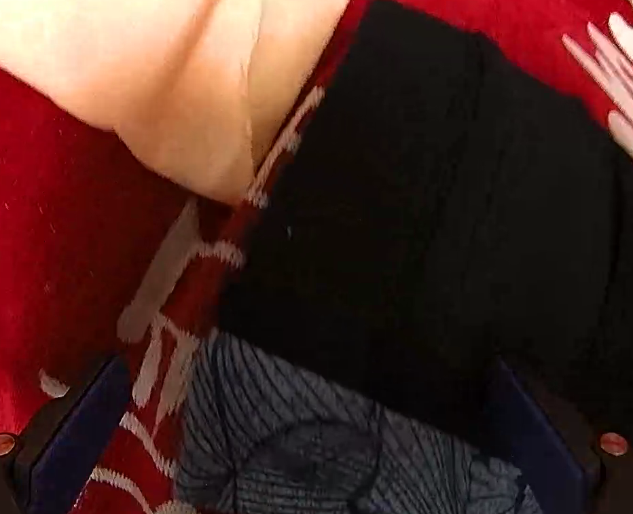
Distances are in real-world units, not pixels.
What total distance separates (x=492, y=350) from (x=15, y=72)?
173 mm

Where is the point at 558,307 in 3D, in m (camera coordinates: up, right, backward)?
(-0.016, 0.072, -0.110)

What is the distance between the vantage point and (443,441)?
97mm

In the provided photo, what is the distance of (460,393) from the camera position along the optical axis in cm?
10.0

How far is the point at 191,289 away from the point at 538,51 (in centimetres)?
23.6

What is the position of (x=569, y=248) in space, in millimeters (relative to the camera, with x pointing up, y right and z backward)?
(2, 81, -116)

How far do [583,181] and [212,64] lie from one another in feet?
0.45

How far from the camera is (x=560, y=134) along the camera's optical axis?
130 millimetres

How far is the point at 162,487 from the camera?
0.10 meters

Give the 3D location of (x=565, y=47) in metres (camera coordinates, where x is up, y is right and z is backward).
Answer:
(0.141, 0.173, -0.224)

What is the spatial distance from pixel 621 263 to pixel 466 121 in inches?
2.92

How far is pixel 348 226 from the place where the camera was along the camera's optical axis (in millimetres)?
107

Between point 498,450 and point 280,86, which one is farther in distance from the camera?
point 280,86

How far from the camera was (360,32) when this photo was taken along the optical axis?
0.411 ft

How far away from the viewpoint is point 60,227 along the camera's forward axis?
0.354 ft

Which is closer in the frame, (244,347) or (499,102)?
(244,347)

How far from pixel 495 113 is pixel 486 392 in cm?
8.8

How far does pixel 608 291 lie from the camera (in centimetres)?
11.4

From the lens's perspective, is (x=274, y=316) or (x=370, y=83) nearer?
(x=274, y=316)

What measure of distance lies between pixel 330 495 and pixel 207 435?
0.03 meters

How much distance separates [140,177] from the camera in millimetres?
121

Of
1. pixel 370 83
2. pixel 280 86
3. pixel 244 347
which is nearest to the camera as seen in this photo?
pixel 244 347

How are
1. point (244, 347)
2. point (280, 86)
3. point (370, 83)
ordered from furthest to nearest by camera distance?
point (280, 86) > point (370, 83) > point (244, 347)
